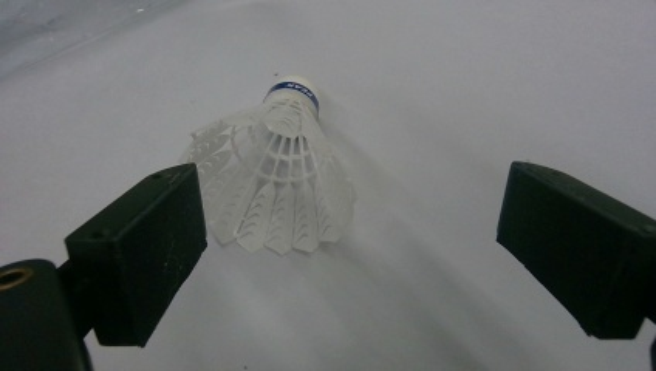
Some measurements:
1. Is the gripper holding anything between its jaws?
No, its jaws are open and empty.
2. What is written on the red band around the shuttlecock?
The band around the shuttlecock is blue, not red, and its lettering is hard to read.
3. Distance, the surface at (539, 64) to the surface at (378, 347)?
approx. 0.173 m
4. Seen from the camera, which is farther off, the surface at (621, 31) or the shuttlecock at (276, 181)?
the surface at (621, 31)
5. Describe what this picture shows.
A white shuttlecock lies on a plain pale surface, with the dark jaws of a gripper on either side of the view.
